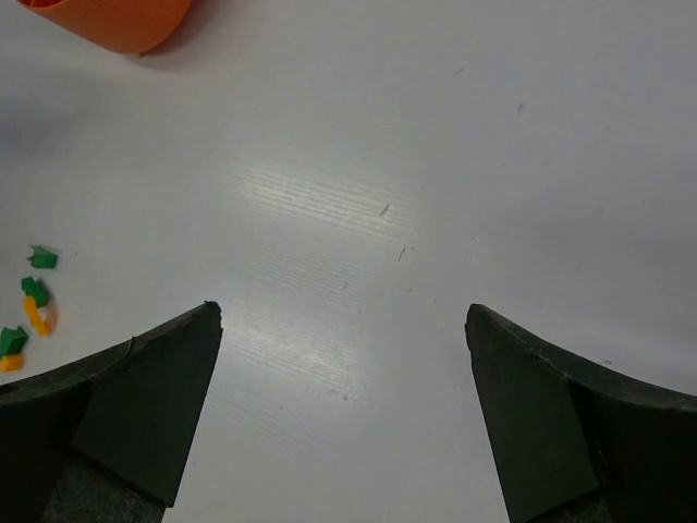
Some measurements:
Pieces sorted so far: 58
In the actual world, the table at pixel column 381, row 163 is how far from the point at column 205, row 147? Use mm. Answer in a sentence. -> distance from the table at pixel column 381, row 163 to the point at column 205, row 147 is roughly 170 mm
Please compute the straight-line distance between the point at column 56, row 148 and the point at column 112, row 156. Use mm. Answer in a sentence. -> Taking depth into account, the point at column 56, row 148 and the point at column 112, row 156 are 83 mm apart.
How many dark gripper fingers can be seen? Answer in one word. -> Two
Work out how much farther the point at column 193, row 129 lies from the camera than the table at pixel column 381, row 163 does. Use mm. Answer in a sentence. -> The camera's distance to the point at column 193, row 129 is greater than its distance to the table at pixel column 381, row 163 by 61 mm.
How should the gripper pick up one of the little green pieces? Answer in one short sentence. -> Line the fingers up on either side of a single piece and close them gently so it doesn't slip out.
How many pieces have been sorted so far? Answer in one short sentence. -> So far, 58 pieces have been sorted.
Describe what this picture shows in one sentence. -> Two dark gripper fingers reach over a scuffed, pale surface with a few small green and orange pieces at the left edge and part of an orange object at the top left.
